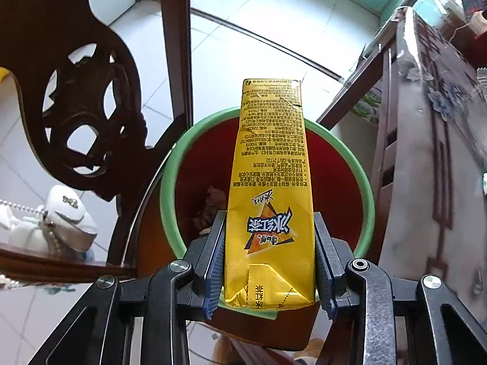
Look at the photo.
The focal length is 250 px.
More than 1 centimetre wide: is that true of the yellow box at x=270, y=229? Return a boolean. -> True
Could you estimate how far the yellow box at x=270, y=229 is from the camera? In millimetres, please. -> 99
